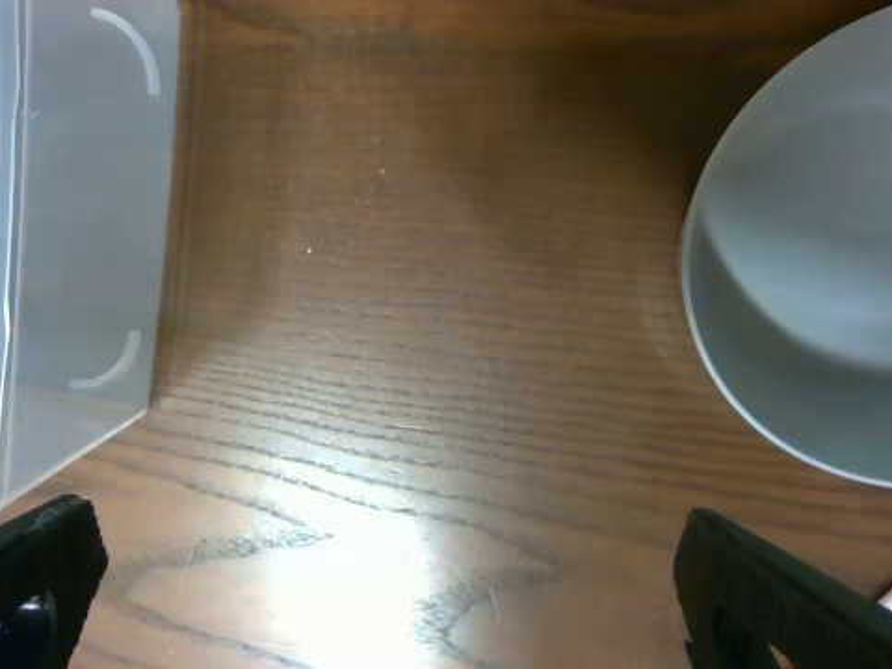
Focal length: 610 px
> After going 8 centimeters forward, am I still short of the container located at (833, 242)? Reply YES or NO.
YES.
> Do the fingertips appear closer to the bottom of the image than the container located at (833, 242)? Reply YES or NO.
YES.
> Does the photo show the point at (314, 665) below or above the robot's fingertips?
Below.
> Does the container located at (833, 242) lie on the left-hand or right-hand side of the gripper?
Right.
